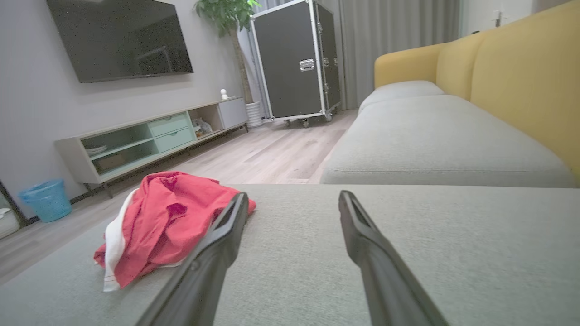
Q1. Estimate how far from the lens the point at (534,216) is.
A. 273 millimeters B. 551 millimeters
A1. A

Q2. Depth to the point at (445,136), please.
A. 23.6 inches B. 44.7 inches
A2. A

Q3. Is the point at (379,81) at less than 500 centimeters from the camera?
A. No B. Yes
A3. B

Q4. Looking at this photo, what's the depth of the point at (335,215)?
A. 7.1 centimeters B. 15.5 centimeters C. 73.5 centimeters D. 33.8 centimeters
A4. D

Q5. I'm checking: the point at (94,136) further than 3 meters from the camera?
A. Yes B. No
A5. B

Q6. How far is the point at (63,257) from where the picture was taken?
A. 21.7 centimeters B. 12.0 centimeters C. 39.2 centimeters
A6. C

